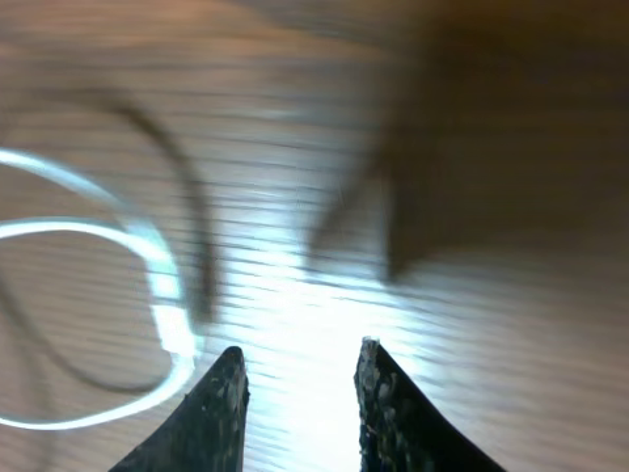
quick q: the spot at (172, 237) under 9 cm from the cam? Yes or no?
No.
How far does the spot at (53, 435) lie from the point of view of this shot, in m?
0.168 m.
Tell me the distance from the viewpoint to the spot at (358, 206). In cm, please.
10.8 cm.
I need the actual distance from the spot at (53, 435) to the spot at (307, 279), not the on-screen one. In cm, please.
13.6 cm.
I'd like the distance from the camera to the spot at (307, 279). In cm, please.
11.8 cm.
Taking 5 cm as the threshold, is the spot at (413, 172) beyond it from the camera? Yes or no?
Yes.
